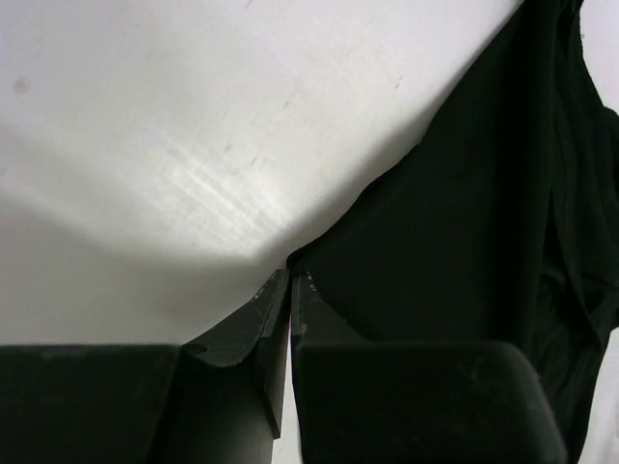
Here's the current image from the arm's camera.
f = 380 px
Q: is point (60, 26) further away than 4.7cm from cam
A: Yep.
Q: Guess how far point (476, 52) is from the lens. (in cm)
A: Roughly 20.9cm.
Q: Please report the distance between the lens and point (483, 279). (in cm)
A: Roughly 23.7cm.
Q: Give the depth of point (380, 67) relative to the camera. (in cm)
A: Roughly 17.1cm.
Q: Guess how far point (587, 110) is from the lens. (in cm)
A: Roughly 28.2cm.
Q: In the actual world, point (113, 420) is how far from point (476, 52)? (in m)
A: Roughly 0.242m.
